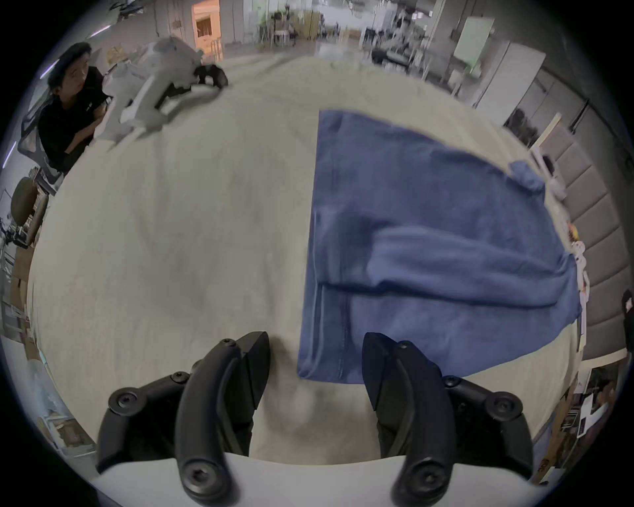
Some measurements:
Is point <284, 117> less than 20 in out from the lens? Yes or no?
yes
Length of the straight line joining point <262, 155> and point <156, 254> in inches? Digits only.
5.7
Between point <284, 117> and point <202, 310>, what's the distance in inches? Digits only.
9.9
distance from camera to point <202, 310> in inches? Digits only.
4.5
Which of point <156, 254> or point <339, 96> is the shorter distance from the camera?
point <156, 254>
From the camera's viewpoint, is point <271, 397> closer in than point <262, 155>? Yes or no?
yes
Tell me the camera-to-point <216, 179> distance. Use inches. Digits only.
6.3
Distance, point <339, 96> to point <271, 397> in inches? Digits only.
16.4
